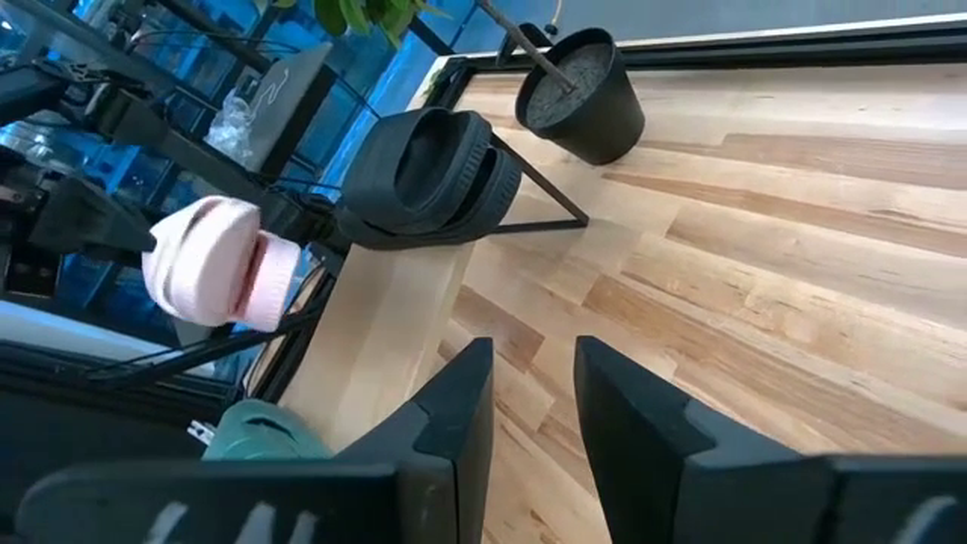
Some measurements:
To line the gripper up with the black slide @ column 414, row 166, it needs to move 2.6 in to the left.
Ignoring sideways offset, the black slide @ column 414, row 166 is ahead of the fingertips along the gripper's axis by 10.2 in.
